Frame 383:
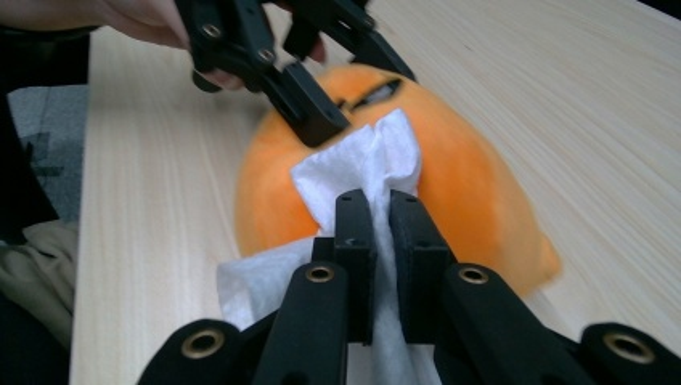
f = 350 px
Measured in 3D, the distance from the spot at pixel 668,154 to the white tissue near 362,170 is 0.276 m.
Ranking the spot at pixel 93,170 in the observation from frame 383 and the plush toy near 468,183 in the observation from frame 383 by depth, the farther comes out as the spot at pixel 93,170 in the observation from frame 383.
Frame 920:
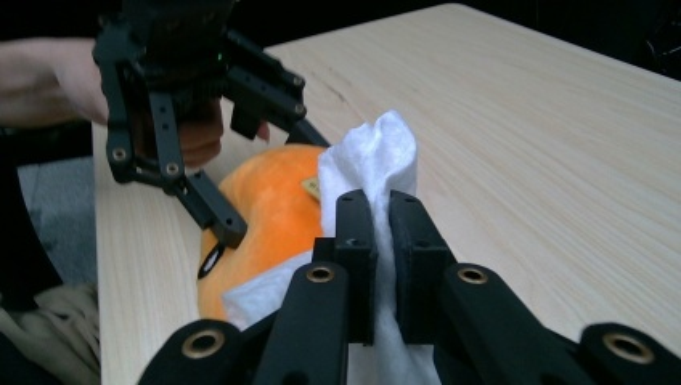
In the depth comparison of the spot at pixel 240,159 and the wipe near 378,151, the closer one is the wipe near 378,151.
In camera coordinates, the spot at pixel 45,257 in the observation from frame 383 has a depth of 0.301 m.
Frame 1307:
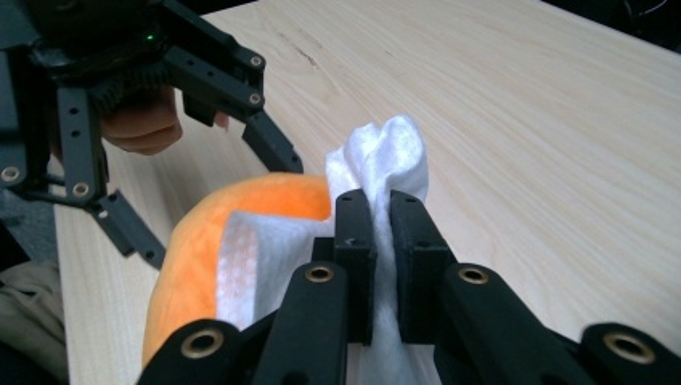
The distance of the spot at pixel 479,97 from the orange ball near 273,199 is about 0.280 m.
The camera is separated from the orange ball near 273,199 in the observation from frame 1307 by 0.126 m.
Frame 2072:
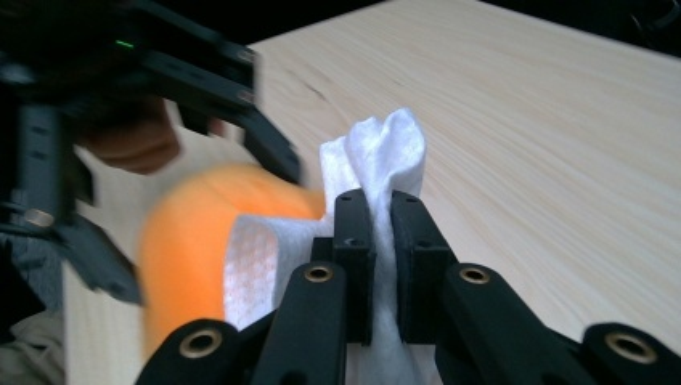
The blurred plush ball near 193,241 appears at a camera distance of 0.101 m.
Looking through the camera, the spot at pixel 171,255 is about 0.099 m away.
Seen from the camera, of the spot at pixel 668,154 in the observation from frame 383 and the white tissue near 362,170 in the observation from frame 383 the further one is the spot at pixel 668,154 in the observation from frame 383.
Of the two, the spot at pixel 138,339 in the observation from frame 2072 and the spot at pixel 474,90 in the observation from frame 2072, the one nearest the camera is the spot at pixel 138,339 in the observation from frame 2072.
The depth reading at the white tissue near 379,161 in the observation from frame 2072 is 0.125 m.
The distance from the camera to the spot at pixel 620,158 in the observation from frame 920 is 0.304 m.
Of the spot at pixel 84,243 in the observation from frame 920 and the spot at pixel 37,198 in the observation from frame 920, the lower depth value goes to the spot at pixel 84,243 in the observation from frame 920.
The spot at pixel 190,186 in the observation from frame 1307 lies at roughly 0.272 m from the camera.
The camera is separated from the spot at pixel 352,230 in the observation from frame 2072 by 0.080 m.
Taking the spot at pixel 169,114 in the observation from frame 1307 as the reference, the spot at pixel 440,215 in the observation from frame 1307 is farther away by 0.048 m.
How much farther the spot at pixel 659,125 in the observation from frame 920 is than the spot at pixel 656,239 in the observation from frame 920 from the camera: 0.093 m.
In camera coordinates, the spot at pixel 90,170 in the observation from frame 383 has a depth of 0.234 m.
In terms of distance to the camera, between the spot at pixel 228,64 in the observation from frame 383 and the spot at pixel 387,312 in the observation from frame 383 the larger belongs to the spot at pixel 228,64 in the observation from frame 383.
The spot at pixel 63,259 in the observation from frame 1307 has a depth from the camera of 0.231 m.
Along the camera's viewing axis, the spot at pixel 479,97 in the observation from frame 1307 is 0.336 m out.
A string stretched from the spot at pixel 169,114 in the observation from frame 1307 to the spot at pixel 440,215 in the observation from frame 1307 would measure 0.185 m.
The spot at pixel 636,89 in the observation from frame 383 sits 0.303 m from the camera.
